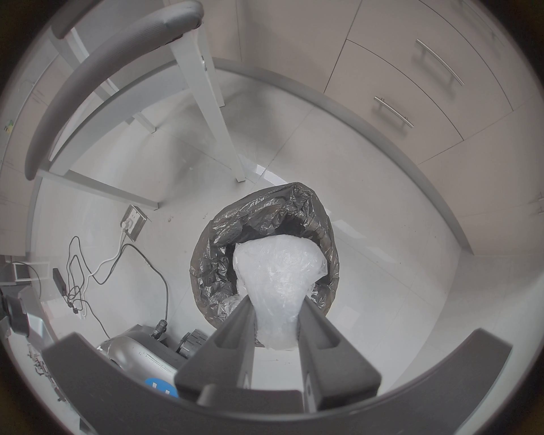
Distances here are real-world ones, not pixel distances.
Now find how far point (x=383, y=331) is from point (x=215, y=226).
about 76.8 cm
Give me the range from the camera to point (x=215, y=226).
about 20.3 cm
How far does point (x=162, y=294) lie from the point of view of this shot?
about 41.2 cm
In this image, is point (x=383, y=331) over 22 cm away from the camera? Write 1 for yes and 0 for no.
1
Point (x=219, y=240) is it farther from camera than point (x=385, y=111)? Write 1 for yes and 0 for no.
0
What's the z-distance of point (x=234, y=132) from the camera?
about 50.5 cm
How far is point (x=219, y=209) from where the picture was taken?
about 46.2 cm
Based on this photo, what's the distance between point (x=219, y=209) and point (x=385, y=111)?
about 64.3 cm
